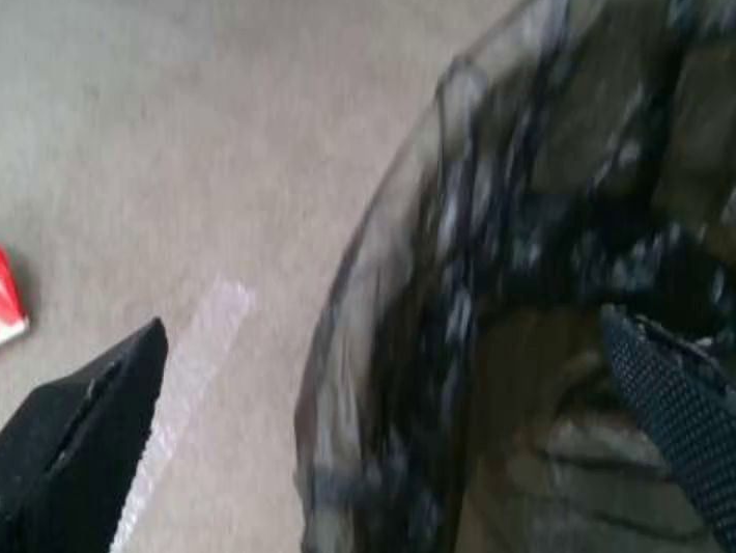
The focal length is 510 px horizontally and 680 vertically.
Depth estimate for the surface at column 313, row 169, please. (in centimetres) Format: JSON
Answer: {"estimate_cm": 47.5}
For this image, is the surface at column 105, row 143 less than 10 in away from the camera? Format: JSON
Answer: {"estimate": false}
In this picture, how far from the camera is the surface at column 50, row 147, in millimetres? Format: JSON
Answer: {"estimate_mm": 550}
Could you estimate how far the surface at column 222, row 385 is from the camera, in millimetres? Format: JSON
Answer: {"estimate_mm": 402}
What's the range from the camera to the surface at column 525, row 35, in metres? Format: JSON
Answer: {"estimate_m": 0.153}
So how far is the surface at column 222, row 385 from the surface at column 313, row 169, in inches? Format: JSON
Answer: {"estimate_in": 6.7}
